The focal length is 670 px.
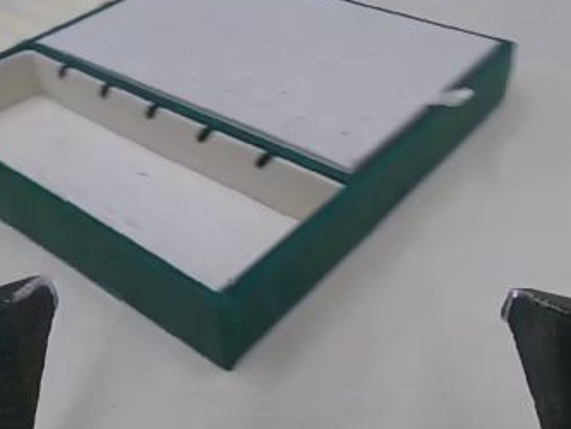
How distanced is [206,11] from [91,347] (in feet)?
0.511

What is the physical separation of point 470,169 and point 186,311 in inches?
4.44

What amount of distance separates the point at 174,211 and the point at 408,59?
96 millimetres

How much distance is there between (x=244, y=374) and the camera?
0.514 ft

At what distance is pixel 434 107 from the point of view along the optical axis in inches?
8.13

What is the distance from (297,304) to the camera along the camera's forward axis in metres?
0.173

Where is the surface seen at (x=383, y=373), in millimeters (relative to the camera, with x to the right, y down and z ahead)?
(23, 37, 158)

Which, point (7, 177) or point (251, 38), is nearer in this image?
point (7, 177)

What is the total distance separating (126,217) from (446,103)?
10.2 centimetres

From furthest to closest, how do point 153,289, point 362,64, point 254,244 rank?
point 362,64 > point 254,244 > point 153,289

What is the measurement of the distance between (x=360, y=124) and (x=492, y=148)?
5.7 cm

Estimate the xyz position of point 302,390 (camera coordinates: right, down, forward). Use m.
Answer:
(0.004, 0.041, 0.154)

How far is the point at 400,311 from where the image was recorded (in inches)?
6.81

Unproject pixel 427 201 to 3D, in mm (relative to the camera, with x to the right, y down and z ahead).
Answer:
(43, -4, 209)

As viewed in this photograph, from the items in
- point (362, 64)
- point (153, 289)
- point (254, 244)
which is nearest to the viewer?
point (153, 289)

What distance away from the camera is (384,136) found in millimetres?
195

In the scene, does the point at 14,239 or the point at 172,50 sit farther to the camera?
the point at 172,50

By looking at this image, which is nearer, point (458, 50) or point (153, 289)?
point (153, 289)

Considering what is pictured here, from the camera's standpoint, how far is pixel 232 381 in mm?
155

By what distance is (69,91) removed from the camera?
0.236 m

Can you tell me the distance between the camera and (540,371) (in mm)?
97

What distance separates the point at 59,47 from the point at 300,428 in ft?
0.554

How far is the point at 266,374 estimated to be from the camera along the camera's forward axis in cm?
15.7
